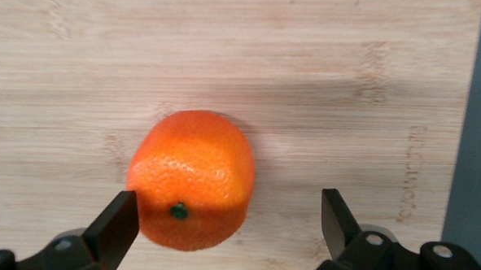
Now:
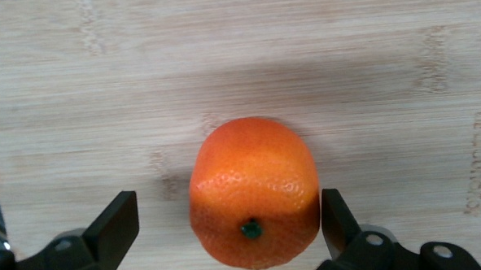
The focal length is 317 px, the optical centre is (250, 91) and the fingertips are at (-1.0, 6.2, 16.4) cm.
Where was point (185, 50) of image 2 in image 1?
[144, 42]
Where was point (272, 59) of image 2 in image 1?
[224, 58]
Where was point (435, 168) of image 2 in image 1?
[371, 175]
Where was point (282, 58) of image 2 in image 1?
[234, 57]
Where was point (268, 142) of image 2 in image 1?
[202, 132]
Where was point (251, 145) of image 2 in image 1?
[185, 133]
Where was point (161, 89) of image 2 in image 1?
[120, 76]
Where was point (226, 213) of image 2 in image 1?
[156, 193]
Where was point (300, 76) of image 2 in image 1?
[250, 76]
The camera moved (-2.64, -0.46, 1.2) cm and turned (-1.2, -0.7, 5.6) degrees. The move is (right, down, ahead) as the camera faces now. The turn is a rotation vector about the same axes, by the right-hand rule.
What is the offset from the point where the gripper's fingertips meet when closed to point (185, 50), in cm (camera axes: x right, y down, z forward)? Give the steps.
Match in image 1: (144, 42)
Lens distortion: small
Without the rotation = (144, 42) rotated by (1.2, 0.7, -5.6) degrees = (143, 46)
Shift in x = 143 − 185 = -42 px
Pixels from centre = 143 − 250 = -107 px
Depth = (focal length × move right − pixels from centre × move ahead) ÷ shift = (317 × (-2.64) − (-107) × 1.2) ÷ (-42) = (-836.88 − (-128.4)) ÷ (-42) = -708.48 ÷ (-42) = 16.9 cm
Right of the camera = (x − centre x) × depth ÷ focal length = (185 − 250) × 16.9 ÷ 317 = -3.5 cm
Down from the camera = (y − centre y) × depth ÷ focal length = (50 − 91) × 16.9 ÷ 317 = -2.2 cm
Offset = (right, down, depth) − fingertips = (-3.5, -2.2, 16.9) − (-1.0, 6.2, 16.4) = (-2.5, -8.4, 0.5) cm
Between the fingers? no
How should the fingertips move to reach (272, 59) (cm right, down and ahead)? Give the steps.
Match in image 1: (224, 58)
Lens distortion: small
Without the rotation = (224, 58) rotated by (1.2, 0.7, -5.6) degrees = (224, 54)
Shift in x = 224 − 272 = -48 px
Pixels from centre = 224 − 250 = -26 px
Depth = (focal length × move right − pixels from centre × move ahead) ÷ shift = (317 × (-2.64) − (-26) × 1.2) ÷ (-48) = (-836.88 − (-31.2)) ÷ (-48) = -805.68 ÷ (-48) = 16.8 cm
Right of the camera = (x − centre x) × depth ÷ focal length = (272 − 250) × 16.8 ÷ 317 = 1.2 cm
Down from the camera = (y − centre y) × depth ÷ focal length = (59 − 91) × 16.8 ÷ 317 = -1.7 cm
Offset = (right, down, depth) − fingertips = (1.2, -1.7, 16.8) − (-1.0, 6.2, 16.4) = (2.2, -7.9, 0.4) cm
Between the fingers? no
